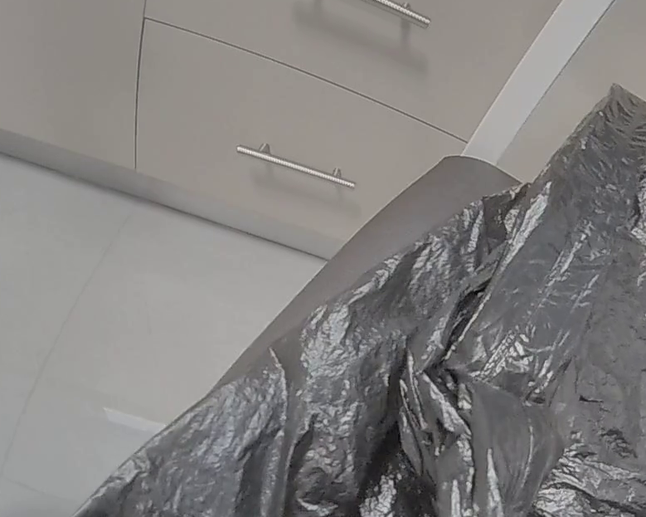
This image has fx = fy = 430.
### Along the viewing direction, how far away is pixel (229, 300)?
around 678 mm

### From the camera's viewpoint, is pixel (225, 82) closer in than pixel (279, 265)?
yes

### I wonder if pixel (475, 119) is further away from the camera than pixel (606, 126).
yes

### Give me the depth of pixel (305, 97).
around 514 mm

